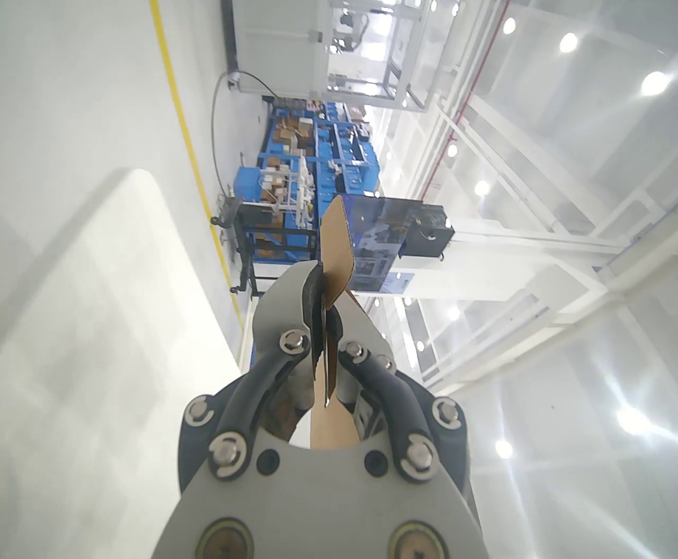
(1) Which has the larger distance to the camera, point (104, 532) or point (197, 47)?
a) point (104, 532) b) point (197, 47)
Solution: b)
(2) What distance separates point (104, 532) from point (96, 291)?
a) 0.11 metres b) 0.17 metres c) 0.26 metres
Solution: b)
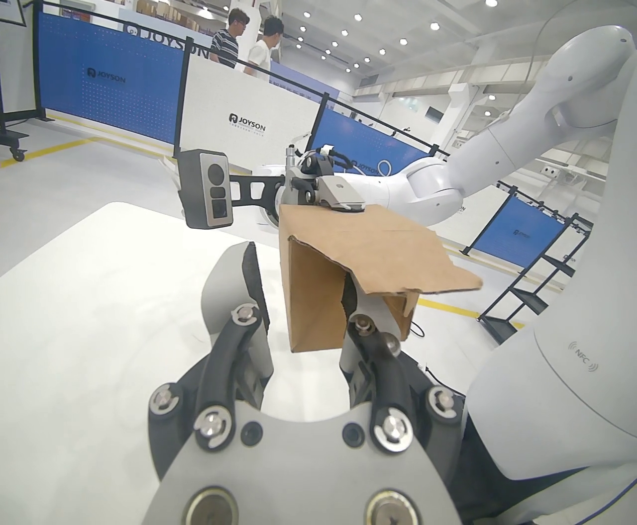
(3) Which has the larger distance to the camera, point (373, 36) or point (499, 283)?
a) point (499, 283) b) point (373, 36)
Solution: b)
(4) What distance separates point (490, 137) from point (128, 131)?
a) 5.31 metres b) 3.41 metres
Solution: b)
